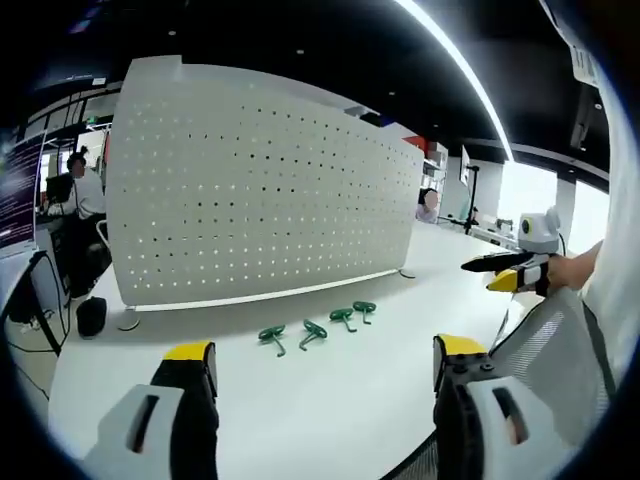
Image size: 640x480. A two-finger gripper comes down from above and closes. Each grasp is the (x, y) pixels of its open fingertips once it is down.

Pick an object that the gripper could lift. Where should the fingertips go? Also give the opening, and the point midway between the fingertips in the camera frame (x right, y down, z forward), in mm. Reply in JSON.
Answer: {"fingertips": [[266, 326], [272, 348]], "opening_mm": 50, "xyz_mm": [-79, 135, 284]}

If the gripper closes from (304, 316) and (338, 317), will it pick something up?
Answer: No

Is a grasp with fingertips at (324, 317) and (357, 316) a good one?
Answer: Yes

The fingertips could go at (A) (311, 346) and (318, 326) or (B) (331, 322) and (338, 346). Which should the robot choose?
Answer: A

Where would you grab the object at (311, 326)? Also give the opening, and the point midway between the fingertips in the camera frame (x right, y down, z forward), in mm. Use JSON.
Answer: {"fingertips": [[315, 322], [319, 346]], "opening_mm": 60, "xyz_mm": [-9, 137, 306]}

